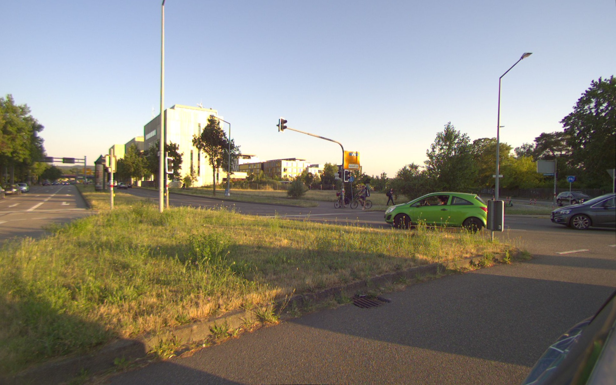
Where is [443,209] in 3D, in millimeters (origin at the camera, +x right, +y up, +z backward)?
(5221, -731, -11911)

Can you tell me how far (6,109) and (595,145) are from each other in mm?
88763

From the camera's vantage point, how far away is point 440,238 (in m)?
8.05

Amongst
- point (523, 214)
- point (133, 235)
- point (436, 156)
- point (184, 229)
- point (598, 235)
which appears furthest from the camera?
point (436, 156)

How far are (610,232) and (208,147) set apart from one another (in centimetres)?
3998

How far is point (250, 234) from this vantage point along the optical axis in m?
8.53

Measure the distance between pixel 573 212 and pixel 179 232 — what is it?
1560cm

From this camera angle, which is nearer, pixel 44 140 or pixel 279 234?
pixel 279 234

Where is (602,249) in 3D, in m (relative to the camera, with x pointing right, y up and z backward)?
(7.78, -1.51, -8.31)

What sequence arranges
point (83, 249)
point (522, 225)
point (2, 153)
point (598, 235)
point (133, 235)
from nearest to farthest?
point (83, 249)
point (133, 235)
point (598, 235)
point (522, 225)
point (2, 153)

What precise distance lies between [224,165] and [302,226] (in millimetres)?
38394

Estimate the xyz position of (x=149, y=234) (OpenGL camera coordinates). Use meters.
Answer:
(-3.96, -1.11, -8.18)

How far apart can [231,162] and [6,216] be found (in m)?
31.3

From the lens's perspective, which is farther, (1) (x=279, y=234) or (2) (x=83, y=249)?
(1) (x=279, y=234)

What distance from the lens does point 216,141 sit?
43.5 m

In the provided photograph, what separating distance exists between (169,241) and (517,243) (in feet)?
28.9

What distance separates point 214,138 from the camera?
44264 mm

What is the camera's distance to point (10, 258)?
5.21 m

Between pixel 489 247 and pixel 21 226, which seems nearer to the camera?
pixel 489 247

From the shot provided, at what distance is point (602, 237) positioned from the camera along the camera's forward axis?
10393mm

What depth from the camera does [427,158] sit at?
32.2 meters

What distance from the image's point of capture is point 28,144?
1834 inches

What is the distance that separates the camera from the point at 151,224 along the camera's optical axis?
34.0 feet
